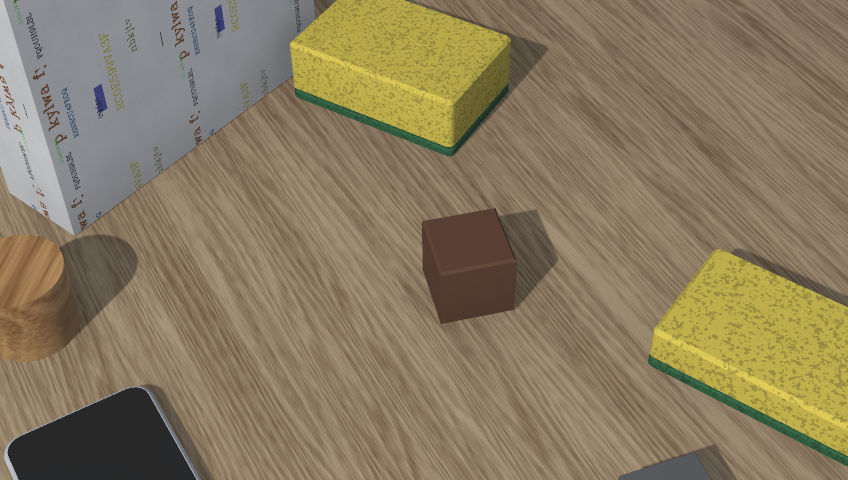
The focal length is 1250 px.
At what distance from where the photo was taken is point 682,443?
22.80 inches

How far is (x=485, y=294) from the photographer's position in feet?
2.037

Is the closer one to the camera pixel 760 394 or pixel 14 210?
pixel 760 394

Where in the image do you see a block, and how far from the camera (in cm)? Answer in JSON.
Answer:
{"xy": [468, 265], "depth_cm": 60.6}

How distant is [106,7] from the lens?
2.029 ft

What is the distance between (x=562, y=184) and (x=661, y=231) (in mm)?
63

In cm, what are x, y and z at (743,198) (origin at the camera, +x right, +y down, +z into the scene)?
(17.6, -2.3, 69.1)

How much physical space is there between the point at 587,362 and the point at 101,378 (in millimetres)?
236

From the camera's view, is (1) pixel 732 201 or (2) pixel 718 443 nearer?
(2) pixel 718 443

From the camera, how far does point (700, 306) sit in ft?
1.975

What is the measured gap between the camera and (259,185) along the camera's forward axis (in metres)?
0.702

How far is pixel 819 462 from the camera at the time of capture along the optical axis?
571 millimetres

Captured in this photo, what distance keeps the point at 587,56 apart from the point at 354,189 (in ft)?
0.602

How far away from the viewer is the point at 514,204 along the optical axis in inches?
27.15

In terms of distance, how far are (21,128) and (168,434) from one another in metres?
0.180

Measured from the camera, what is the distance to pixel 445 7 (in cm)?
81.8

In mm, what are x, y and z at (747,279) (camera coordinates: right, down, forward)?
(158, 19, 614)

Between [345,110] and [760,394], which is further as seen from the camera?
[345,110]
